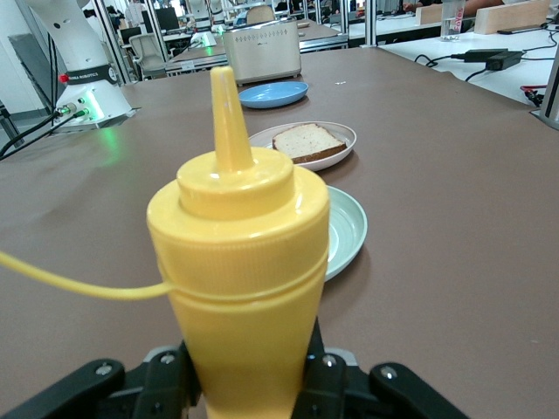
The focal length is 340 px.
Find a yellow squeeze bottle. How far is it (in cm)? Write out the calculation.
Pixel: (239, 223)
Edge pixels: (154, 243), (327, 243)
Size in the image = 327 − 154 = 173 px
Actual size ≈ 5.0 cm
Distance = focal length × actual size / size in the image = 340 × 5.0 / 173 = 9.8 cm
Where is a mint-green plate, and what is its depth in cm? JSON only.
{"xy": [348, 218], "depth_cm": 37.7}
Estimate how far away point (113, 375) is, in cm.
10.6
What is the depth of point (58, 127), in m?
0.963
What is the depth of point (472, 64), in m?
1.012
